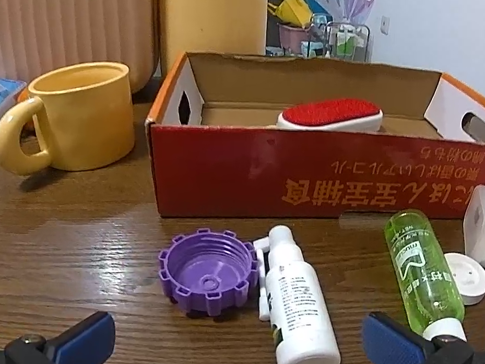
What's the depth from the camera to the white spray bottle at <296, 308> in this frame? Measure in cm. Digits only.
17.8

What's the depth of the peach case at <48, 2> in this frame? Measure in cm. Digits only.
36.9

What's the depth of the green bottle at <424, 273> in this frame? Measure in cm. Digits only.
19.4

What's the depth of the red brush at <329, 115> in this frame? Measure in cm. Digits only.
36.4

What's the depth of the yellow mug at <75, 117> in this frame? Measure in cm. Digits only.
29.5

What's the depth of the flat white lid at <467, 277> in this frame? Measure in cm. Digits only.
21.8

